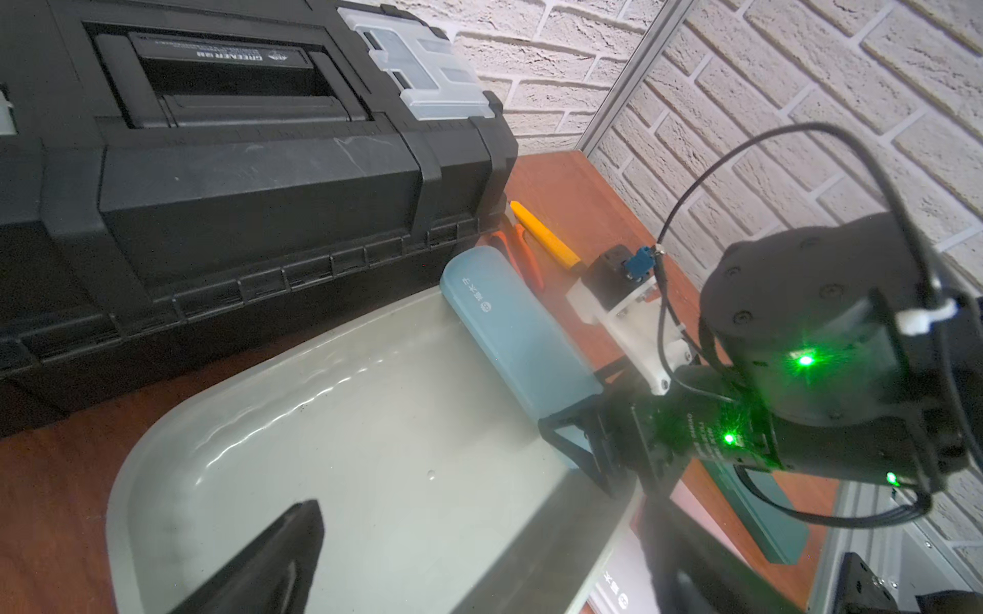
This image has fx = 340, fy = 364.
end effector approach distance the light blue translucent pencil case at (511, 329) ... 22.1 cm
the light blue translucent pencil case at (511, 329) left-right relation to gripper ... right
